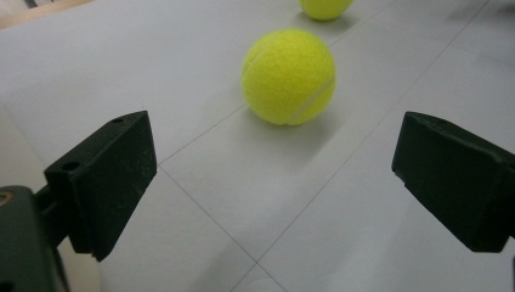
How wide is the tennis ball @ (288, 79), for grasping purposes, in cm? Maybe 6.0 cm.
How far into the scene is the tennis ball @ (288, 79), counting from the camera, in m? That's 0.159 m.
